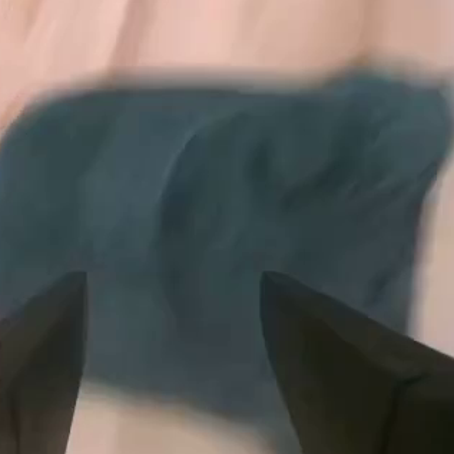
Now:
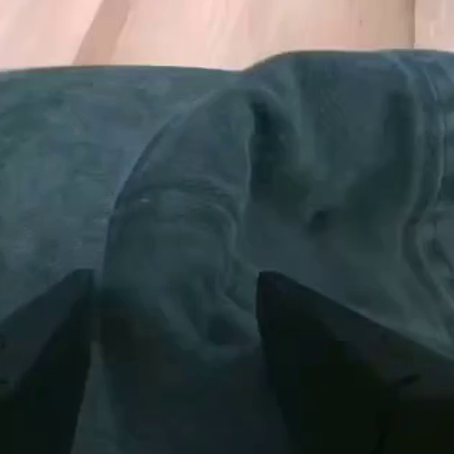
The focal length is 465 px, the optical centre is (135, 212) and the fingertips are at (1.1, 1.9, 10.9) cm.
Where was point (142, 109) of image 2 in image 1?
[171, 124]
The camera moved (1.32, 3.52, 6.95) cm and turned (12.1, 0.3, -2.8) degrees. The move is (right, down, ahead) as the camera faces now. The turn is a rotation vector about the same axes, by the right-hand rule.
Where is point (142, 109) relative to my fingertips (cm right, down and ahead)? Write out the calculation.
Same point in image 1: (171, 124)
Lens distortion: small
Corrected for the turn = (171, 124) rotated by (-12.1, -0.3, 2.8) degrees = (170, 225)
Parallax in y = 225 - 109 = 116 px
Pixels from centre = 225 - 212 = 13 px
Depth = (focal length · move down - pixels from centre · move ahead) / parallax = (465 · 3.52 - 13 · 6.95) / 116 = (1636.8 - 90.35) / 116 = 1546.45 / 116 = 13.3 cm
Right of the camera = (x - centre x) · depth / focal length = (142 - 135) · 13.3 / 465 = 0.2 cm
Down from the camera = (y - centre y) · depth / focal length = (109 - 212) · 13.3 / 465 = -2.9 cm
From the fingertips = (right, down, depth) - fingertips = (0.2, -2.9, 13.3) - (1.1, 1.9, 10.9) = (-0.9, -4.8, 2.4) cm
Between the fingers? no
